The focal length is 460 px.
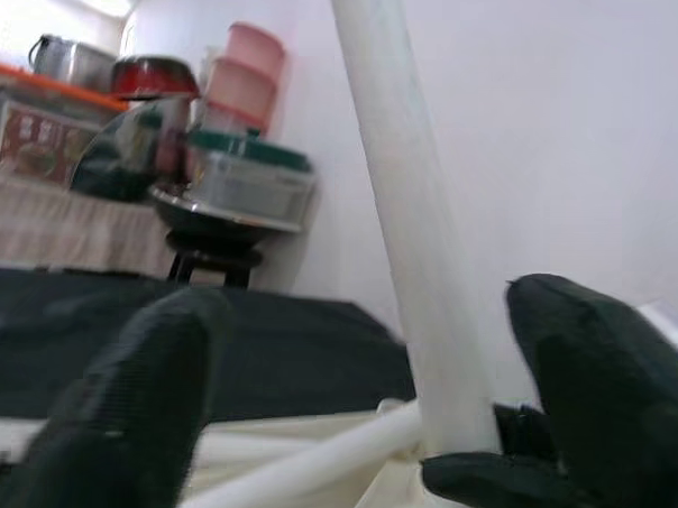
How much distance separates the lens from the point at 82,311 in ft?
1.950

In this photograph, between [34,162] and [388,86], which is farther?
[34,162]

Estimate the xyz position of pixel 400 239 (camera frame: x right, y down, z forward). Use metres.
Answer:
(0.023, -0.006, 0.176)

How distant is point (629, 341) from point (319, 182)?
111.8 centimetres

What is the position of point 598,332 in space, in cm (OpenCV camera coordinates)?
(4.1, 1.3, 7.3)

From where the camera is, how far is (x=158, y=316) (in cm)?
7.9

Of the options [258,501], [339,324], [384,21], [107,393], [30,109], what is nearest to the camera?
[107,393]

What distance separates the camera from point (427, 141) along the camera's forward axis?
0.570 feet

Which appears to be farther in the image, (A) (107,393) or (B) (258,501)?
(B) (258,501)

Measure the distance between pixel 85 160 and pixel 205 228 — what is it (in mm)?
421

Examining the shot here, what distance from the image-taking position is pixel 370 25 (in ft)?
0.551

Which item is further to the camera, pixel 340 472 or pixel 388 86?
pixel 340 472

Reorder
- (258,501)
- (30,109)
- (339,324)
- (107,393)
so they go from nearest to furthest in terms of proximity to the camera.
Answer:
(107,393), (258,501), (339,324), (30,109)

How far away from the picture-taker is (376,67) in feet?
0.561

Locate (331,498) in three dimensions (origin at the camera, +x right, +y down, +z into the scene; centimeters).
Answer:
(-0.6, 18.9, 35.1)

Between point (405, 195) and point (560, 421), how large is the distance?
10.7cm

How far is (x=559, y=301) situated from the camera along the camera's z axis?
0.084 metres

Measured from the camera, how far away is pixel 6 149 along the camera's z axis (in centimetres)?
113.5

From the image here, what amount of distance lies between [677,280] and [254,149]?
83.3 centimetres

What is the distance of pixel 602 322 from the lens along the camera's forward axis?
0.240 ft

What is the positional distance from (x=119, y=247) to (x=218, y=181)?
0.463 metres

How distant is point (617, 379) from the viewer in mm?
67

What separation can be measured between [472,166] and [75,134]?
1.014 metres
